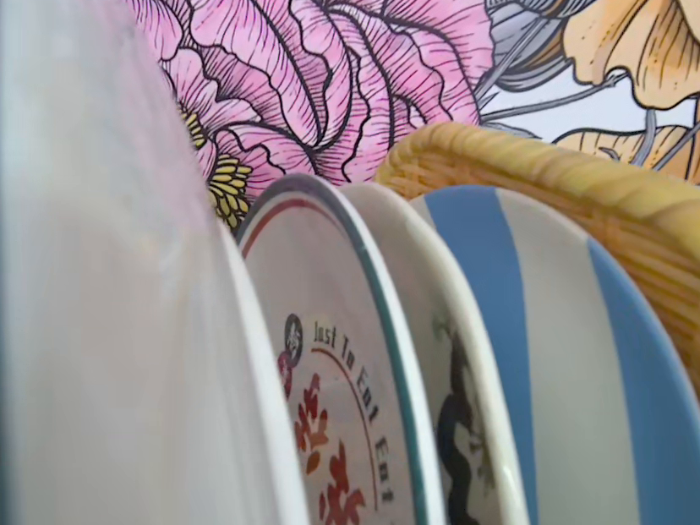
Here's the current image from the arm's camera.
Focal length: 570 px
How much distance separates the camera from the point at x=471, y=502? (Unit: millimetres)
The point at x=471, y=502 sits about 104 mm away.
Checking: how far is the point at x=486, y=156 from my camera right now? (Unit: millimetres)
Estimated at 184 mm.
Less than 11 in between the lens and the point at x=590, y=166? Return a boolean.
true
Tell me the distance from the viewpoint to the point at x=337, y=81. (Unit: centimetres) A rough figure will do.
31 cm.
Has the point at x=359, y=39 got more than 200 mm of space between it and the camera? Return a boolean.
true
